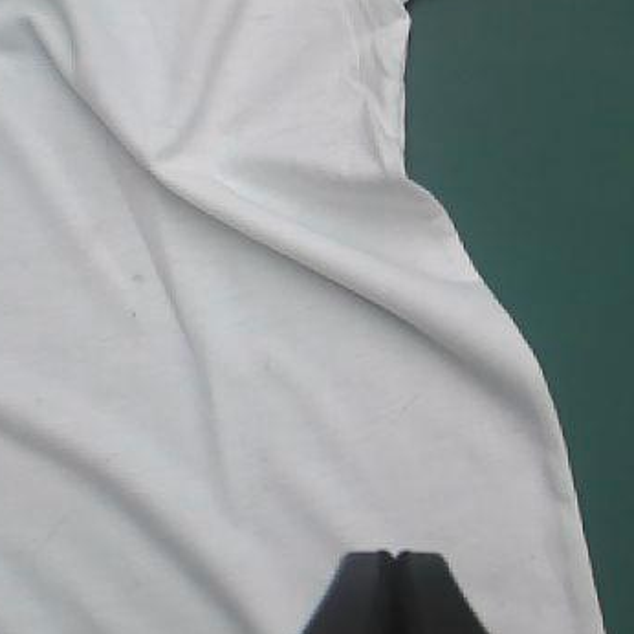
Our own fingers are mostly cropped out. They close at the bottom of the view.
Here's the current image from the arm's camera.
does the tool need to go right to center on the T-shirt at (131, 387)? nope
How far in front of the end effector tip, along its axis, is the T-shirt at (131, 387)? 21.6 cm
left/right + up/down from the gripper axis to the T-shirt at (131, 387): 9.7 cm left, 5.1 cm down
